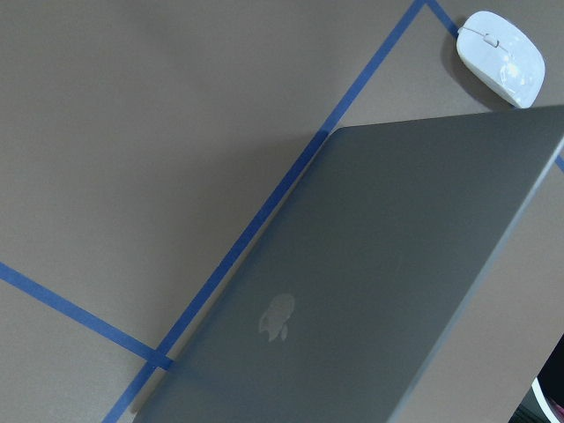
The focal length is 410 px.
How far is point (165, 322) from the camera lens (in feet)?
1.093

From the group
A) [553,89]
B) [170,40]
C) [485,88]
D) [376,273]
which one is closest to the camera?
[376,273]

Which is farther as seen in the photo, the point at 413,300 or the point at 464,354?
the point at 464,354

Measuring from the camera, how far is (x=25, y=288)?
29.6 centimetres

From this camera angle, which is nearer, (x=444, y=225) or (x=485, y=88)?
(x=444, y=225)

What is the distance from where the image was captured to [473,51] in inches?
15.03

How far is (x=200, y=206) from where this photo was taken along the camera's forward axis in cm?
33.2

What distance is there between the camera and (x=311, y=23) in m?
0.346

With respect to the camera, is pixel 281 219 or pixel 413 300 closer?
pixel 413 300

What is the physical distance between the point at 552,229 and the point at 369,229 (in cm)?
34.6

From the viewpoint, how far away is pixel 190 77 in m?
0.319

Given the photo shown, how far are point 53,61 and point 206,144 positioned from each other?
120 mm

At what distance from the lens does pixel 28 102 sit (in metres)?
0.284

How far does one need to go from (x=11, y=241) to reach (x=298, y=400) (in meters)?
0.232

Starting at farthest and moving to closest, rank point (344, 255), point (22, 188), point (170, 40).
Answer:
point (170, 40) → point (22, 188) → point (344, 255)

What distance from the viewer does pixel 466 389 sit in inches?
17.68

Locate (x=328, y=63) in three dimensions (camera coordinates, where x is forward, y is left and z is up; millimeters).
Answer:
(355, -40, 130)

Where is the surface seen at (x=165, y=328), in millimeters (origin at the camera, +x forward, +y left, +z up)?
(334, 95, -94)

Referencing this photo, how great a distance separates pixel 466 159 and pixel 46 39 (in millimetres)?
285

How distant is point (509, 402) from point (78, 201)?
50.4cm

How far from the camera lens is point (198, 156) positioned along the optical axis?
1.074ft

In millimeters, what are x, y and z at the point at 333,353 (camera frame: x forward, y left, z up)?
(198, -25, -68)

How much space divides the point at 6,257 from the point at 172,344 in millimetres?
138
